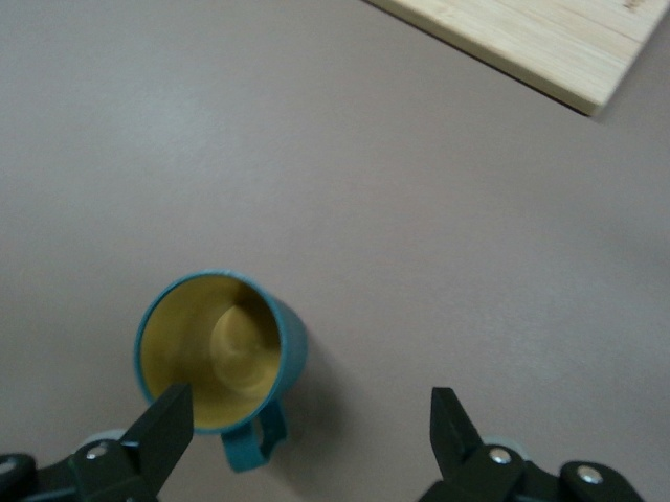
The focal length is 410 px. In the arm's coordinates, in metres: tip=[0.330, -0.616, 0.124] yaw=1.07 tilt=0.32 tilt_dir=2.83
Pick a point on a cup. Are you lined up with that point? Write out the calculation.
Cup: at (215, 334)
Going straight down, the gripper lands at: (336, 382)
Gap right in the image ≈ -0.090 m
Gap up in the image ≈ 0.036 m
Image right, in the arm's axes = (cos(yaw), sin(yaw)) = (cos(1.07), sin(1.07)) = (0.480, 0.877)
Image up, in the arm's axes = (-sin(yaw), cos(yaw)) = (-0.877, 0.480)
Move = gap right × image right + gap up × image up = -0.090 × (0.480, 0.877) + 0.036 × (-0.877, 0.480) = (-0.075, -0.062) m
Target = tip + move = (0.330, -0.616) + (-0.075, -0.062) = (0.255, -0.678) m
Distance to move = √((-0.075)² + (-0.062)²) = 0.097 m
Lined up (within 0.02 m)? 0.097 ≥ 0.02, so no
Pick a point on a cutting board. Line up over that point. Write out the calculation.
Cutting board: at (571, 49)
Going straight down, the gripper lands at: (336, 382)
Gap right in the image ≈ 0.192 m
Gap up in the image ≈ 0.251 m
Image right, in the arm's axes = (cos(yaw), sin(yaw)) = (cos(1.07), sin(1.07)) = (0.480, 0.877)
Image up, in the arm's axes = (-sin(yaw), cos(yaw)) = (-0.877, 0.480)
Move = gap right × image right + gap up × image up = 0.192 × (0.480, 0.877) + 0.251 × (-0.877, 0.480) = (-0.128, 0.289) m
Target = tip + move = (0.330, -0.616) + (-0.128, 0.289) = (0.202, -0.327) m
Distance to move = √((-0.128)² + 0.289²) = 0.316 m
Lined up before moving (within 0.02 m)? 0.316 ≥ 0.02, so no
